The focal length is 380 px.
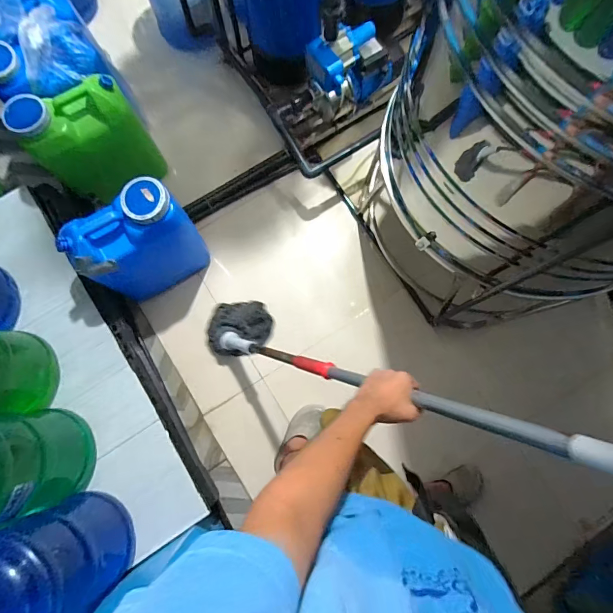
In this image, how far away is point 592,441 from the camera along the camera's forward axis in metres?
0.379

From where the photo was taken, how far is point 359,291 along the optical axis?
1.418m

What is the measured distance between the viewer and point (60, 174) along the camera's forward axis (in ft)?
3.782

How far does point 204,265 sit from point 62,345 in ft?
1.640

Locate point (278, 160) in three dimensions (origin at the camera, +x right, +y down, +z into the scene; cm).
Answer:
(-10.4, -53.7, 140.5)

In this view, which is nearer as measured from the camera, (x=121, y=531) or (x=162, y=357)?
(x=121, y=531)

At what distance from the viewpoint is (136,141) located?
3.938 ft

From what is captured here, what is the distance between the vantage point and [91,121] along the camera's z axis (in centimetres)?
108.9

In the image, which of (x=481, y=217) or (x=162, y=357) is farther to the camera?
(x=162, y=357)

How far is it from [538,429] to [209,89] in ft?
5.701

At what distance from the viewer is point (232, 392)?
129.5cm

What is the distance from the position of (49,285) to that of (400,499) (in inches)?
46.07

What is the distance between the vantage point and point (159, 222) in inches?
40.54

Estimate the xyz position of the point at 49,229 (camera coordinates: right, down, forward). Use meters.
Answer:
(-0.790, -0.237, 1.175)

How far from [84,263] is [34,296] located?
307 mm

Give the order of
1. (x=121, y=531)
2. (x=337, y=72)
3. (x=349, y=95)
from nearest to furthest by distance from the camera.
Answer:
(x=121, y=531) < (x=337, y=72) < (x=349, y=95)

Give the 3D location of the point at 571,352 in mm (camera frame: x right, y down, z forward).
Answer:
(1016, 176, 1464)

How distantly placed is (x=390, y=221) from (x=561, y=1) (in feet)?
2.665

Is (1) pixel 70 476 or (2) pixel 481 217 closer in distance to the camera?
(2) pixel 481 217

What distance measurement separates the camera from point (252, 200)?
142.0cm

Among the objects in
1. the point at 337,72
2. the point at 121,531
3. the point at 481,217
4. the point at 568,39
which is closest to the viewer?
the point at 568,39

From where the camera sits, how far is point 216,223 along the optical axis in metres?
1.415

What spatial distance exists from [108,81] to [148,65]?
60.3 centimetres
